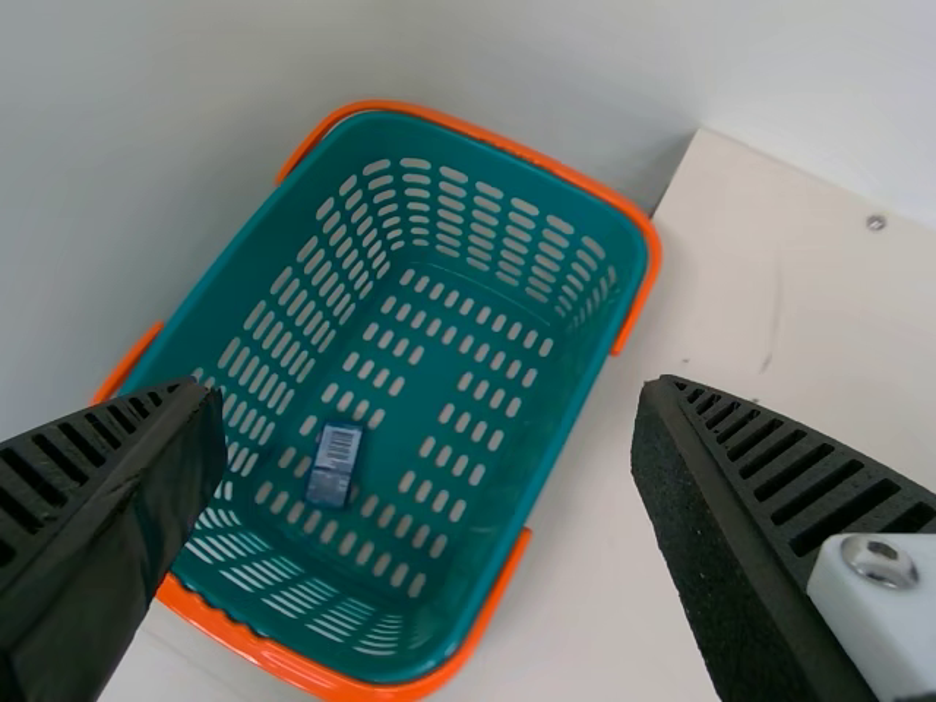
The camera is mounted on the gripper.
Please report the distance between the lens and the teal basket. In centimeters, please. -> Approx. 35.0 centimetres
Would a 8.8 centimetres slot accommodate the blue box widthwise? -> Yes
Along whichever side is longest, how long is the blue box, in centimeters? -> Approx. 7.4 centimetres
